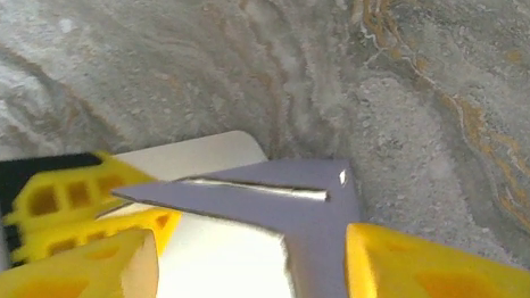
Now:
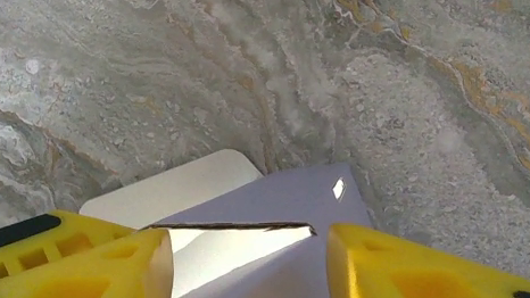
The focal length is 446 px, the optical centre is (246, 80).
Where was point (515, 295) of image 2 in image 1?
on the gripper
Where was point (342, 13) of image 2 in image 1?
[367, 34]
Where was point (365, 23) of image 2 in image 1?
[386, 48]
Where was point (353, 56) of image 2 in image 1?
[368, 75]
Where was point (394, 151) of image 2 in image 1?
[388, 169]
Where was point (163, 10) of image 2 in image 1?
out of view
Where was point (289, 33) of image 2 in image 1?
[314, 43]
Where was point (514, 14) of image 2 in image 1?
[522, 67]
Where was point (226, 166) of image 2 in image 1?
[233, 153]
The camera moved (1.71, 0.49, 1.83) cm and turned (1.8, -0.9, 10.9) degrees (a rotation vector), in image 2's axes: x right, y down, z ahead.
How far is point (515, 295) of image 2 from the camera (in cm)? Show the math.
Match in image 1: it moves with the camera, so can't triangulate
Estimated depth ≈ 6.2 cm
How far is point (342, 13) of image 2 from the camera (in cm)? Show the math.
Match in image 1: (367, 34)
Lens distortion: small
With the camera's turn undone = (367, 34) rotated by (-1.8, 0.9, -10.9) degrees = (364, 25)
Disparity in x = 364 - 342 = 22 px
Pixels from centre = 364 - 246 = 118 px
Depth = (focal length * move right - pixels from centre * move ahead) / disparity = (446 * 1.71 - 118 * 1.83) / 22 = (762.66 - 215.94) / 22 = 546.72 / 22 = 24.9 cm
